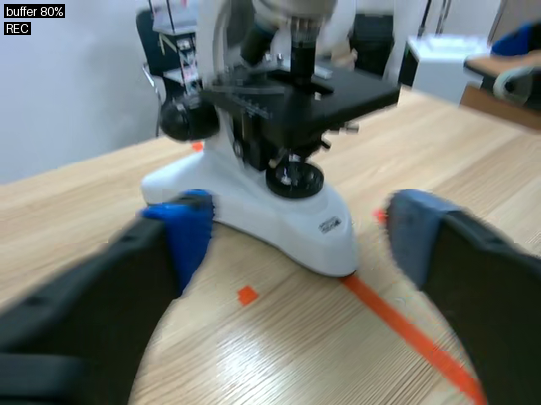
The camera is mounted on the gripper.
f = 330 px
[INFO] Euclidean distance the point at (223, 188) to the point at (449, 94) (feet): 5.9
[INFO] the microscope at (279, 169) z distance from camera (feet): 1.2
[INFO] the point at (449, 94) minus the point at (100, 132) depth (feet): 1.1
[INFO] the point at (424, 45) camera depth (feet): 6.1
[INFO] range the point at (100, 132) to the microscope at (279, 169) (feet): 4.4
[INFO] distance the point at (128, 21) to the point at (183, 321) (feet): 4.6
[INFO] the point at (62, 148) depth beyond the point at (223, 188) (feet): 3.2
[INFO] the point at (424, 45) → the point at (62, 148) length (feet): 6.3
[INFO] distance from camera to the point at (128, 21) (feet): 4.3
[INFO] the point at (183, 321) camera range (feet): 1.1
